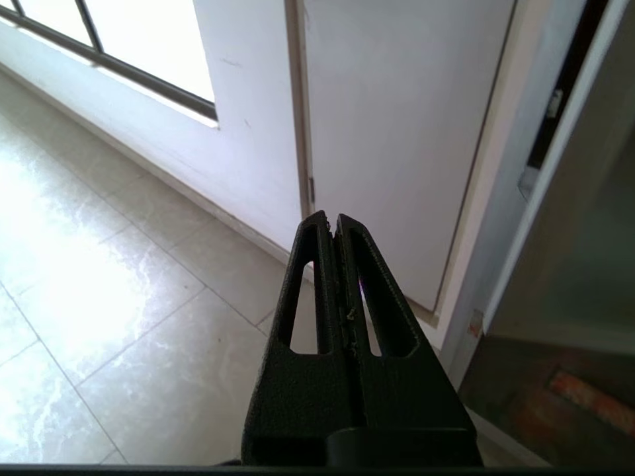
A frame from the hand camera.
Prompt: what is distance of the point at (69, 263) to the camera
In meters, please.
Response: 1.88 m.

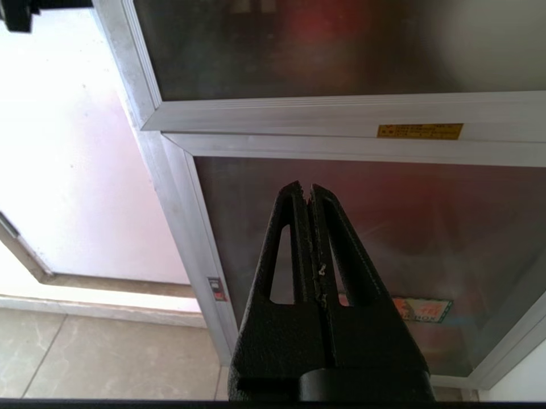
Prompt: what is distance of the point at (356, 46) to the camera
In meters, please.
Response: 0.37 m.

